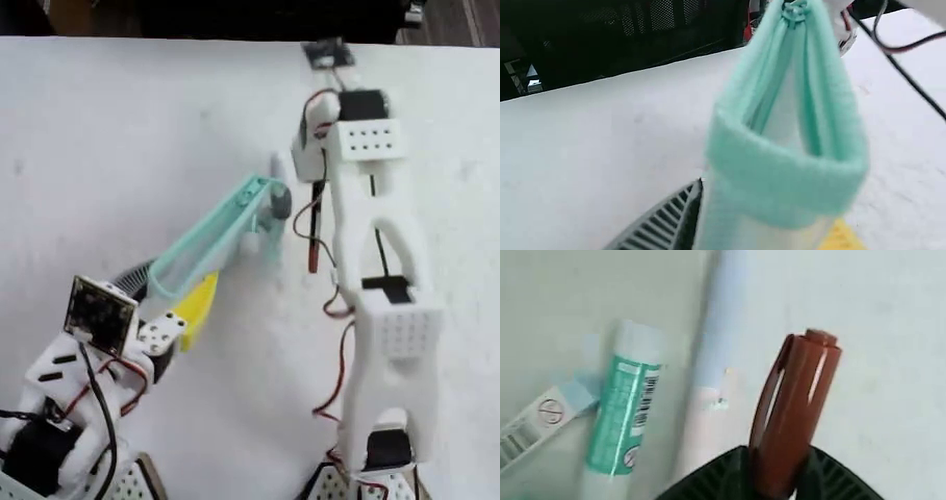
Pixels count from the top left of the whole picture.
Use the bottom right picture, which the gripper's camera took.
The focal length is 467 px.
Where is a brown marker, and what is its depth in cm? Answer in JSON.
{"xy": [792, 395], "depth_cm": 12.5}
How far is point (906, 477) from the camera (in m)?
0.226
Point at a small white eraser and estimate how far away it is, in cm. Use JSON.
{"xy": [537, 426], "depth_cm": 20.4}
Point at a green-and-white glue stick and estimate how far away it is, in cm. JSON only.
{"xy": [621, 416], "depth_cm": 19.1}
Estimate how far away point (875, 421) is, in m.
0.219
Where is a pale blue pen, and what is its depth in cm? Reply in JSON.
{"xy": [714, 342], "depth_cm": 20.4}
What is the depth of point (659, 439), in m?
0.215
